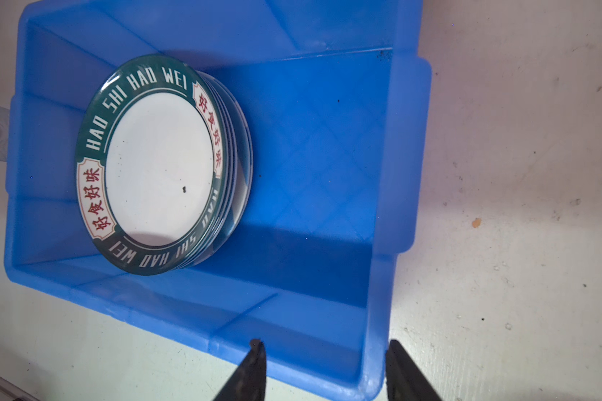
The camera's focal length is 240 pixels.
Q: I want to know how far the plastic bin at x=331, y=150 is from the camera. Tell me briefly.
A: The depth is 22.7 centimeters.
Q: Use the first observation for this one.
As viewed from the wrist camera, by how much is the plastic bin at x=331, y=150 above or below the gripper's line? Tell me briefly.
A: That's 3.6 centimeters up, gripper frame.
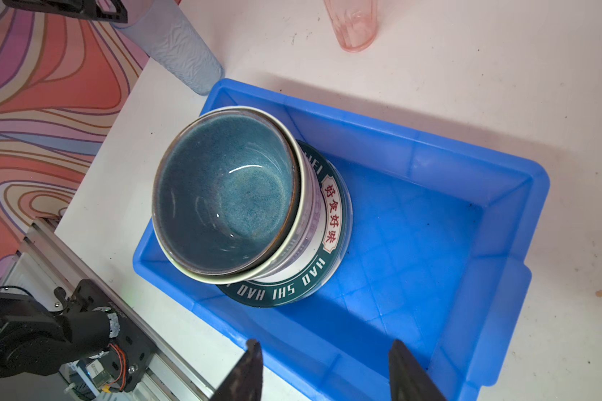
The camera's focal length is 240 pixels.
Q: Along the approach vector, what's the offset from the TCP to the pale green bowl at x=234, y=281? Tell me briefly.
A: 9.6 centimeters or so.
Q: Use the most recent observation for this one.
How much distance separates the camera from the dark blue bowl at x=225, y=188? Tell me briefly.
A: Approximately 27.7 centimeters.
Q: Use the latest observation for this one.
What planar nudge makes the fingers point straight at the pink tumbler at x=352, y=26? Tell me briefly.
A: Adjust 4.0 centimeters right and 15.5 centimeters up.
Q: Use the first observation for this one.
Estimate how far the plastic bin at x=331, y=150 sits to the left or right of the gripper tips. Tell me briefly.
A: About 0.7 centimeters right, I think.
